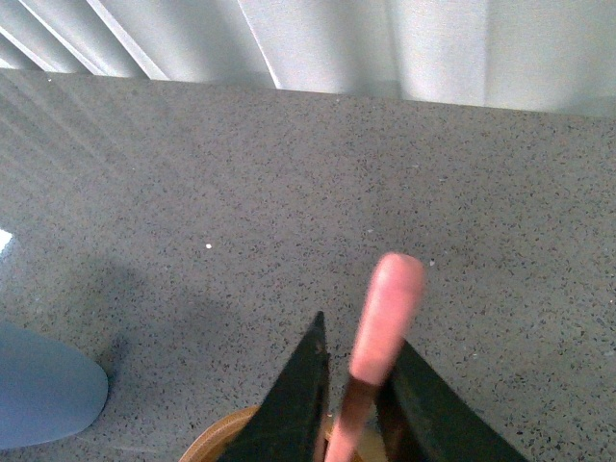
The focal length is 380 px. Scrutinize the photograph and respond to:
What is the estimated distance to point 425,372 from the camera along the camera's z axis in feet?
0.245

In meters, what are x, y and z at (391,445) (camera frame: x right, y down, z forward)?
(0.017, 0.043, 0.078)

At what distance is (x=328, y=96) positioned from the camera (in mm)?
394

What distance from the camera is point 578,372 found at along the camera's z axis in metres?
0.218

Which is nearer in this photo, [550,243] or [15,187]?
[550,243]

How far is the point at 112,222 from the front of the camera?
1.315ft

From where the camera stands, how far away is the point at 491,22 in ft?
0.846

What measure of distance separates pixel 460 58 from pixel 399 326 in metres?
0.289

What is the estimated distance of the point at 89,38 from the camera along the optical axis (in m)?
0.492

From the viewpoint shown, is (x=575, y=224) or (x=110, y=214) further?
(x=110, y=214)

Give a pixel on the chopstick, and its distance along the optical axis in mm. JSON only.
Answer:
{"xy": [380, 337], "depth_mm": 74}

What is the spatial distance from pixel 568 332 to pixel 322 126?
26.3 cm

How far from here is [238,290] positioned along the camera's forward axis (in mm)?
314

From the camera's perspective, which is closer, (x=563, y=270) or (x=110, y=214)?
(x=563, y=270)

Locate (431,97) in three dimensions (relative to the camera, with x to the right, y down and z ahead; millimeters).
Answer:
(113, -126, 348)

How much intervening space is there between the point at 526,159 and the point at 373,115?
0.452 ft

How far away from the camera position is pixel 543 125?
30.3 cm

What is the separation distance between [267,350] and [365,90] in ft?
0.903
